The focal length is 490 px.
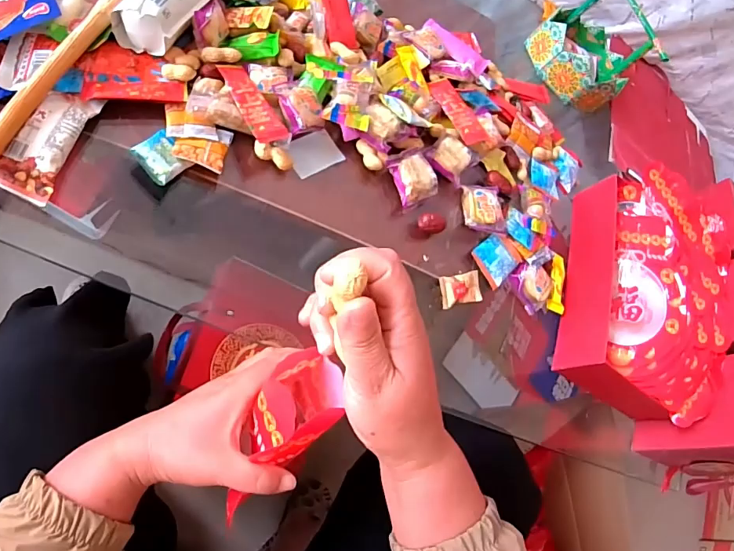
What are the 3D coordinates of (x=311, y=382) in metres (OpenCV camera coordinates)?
(-0.040, 0.078, 0.347)

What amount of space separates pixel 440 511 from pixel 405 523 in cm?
3.2

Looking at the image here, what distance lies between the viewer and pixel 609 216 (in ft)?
1.871

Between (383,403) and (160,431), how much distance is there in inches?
5.94

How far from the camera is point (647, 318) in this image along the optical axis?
548mm

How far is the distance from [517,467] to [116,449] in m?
0.409

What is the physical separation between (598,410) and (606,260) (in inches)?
12.75

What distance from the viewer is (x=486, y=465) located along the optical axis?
0.482 m

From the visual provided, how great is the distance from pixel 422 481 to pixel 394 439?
41 millimetres

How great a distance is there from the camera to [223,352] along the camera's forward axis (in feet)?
1.942

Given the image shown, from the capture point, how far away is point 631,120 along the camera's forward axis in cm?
79.3

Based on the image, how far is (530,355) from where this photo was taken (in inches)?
46.88

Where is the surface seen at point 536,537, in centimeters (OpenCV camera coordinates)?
(37.9, 52.7, 86.2)

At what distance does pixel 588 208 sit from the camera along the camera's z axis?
0.617m

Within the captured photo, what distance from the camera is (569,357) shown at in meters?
0.534

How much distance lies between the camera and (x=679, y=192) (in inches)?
22.72

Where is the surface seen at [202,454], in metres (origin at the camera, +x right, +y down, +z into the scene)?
(-0.103, 0.116, 0.284)
